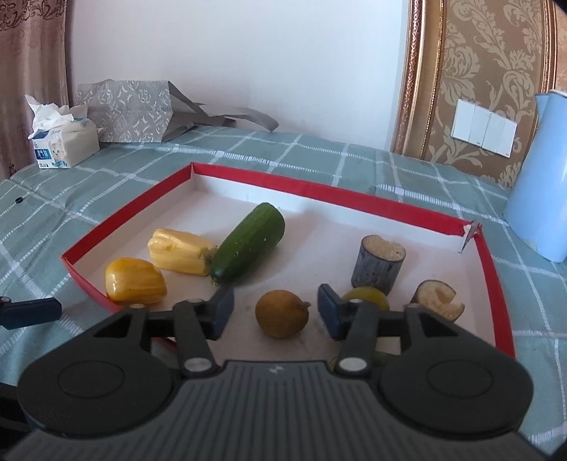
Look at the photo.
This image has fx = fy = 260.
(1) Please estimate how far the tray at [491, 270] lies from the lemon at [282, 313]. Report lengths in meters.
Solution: I'd say 0.172 m.
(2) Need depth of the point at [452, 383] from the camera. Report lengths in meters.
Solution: The point at [452, 383] sits about 0.042 m away.
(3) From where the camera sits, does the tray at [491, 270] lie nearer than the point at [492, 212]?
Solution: Yes
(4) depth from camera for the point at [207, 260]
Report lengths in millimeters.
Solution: 185 mm from the camera.
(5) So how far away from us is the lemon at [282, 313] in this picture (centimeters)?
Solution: About 14.6 cm.
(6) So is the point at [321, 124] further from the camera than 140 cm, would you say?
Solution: No
